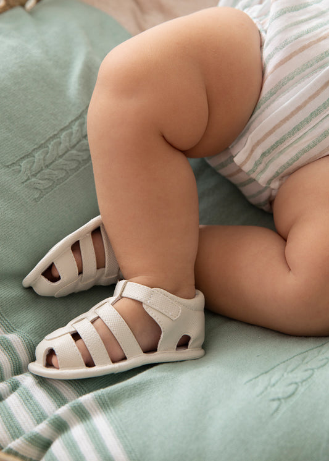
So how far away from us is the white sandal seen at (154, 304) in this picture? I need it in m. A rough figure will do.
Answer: 0.39 m
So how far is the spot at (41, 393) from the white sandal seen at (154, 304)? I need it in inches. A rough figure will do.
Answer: 3 in
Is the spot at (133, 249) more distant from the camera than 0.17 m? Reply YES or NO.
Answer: YES
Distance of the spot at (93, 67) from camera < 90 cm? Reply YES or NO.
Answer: YES
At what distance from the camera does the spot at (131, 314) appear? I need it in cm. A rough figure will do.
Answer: 39 cm
